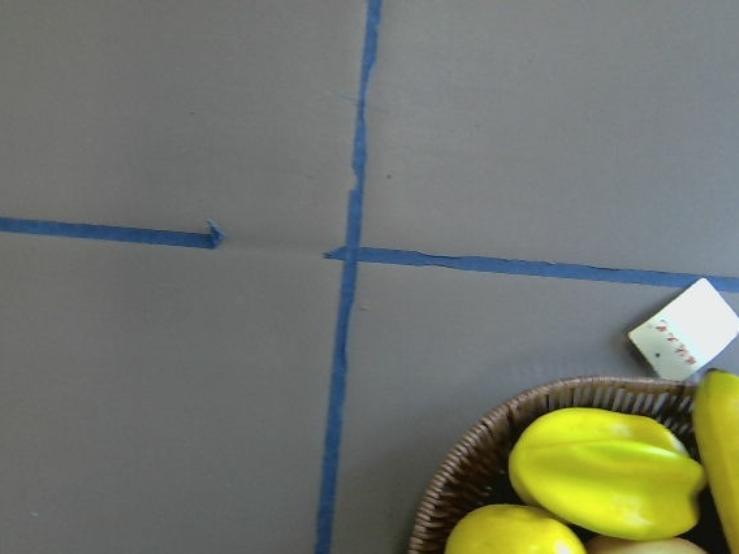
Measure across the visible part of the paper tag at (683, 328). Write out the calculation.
Real span ≈ 4.2 cm
Opposite edges: (666, 306), (709, 360)
Apparent span = sqrt((709 - 666)^2 + (360 - 306)^2) = 69 px
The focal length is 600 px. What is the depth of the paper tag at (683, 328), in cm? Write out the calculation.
Depth = focal length * real span / apparent span = 600 * 4.2 / 69 = 36.5 cm
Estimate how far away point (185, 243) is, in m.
0.401
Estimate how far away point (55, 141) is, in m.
0.415
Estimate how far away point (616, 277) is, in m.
0.401
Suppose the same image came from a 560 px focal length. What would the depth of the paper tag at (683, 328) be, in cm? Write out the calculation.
Depth = focal length * real span / apparent span = 560 * 4.2 / 69 = 34.1 cm
